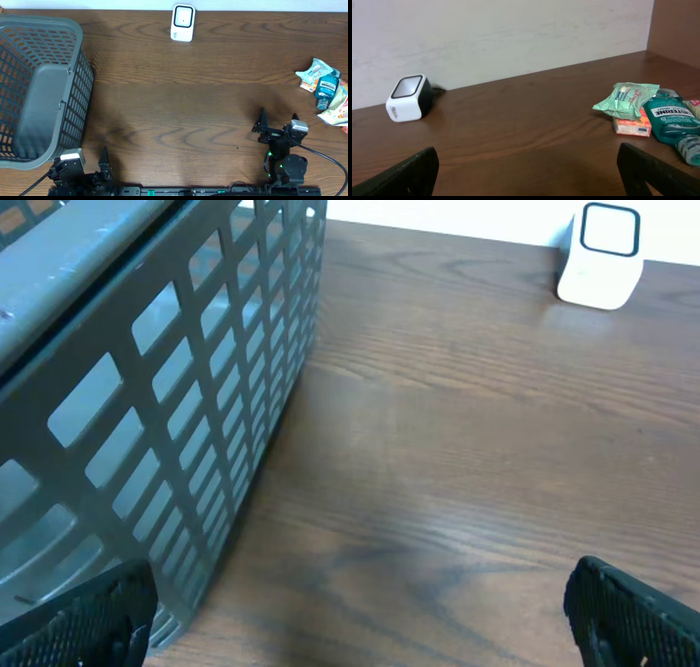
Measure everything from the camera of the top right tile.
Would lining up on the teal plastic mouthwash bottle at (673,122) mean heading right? yes
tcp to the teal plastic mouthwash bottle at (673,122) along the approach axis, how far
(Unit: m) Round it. 0.17 metres
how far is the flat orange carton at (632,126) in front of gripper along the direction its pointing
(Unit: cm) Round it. 19 centimetres
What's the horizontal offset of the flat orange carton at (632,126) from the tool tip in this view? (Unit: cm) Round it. right 19 centimetres
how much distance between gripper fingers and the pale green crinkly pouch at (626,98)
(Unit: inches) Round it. 11 inches
